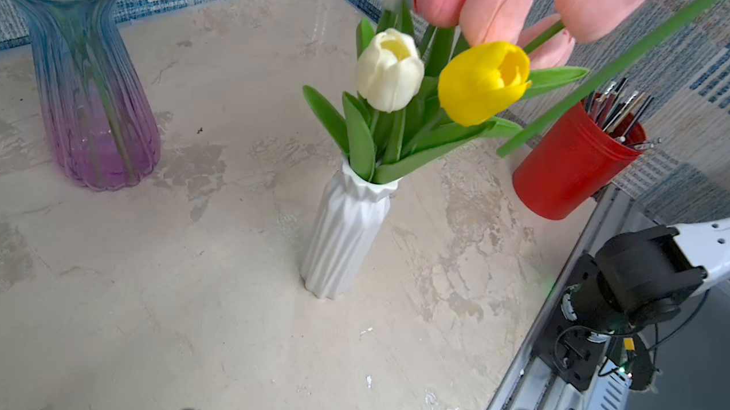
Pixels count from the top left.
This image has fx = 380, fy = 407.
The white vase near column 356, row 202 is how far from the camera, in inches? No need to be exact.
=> around 12 in
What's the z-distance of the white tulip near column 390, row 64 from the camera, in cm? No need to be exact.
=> around 19 cm
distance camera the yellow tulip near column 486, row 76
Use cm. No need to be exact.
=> around 18 cm
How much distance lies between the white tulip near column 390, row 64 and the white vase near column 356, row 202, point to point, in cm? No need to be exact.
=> around 14 cm
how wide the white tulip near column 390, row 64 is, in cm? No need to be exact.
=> around 3 cm
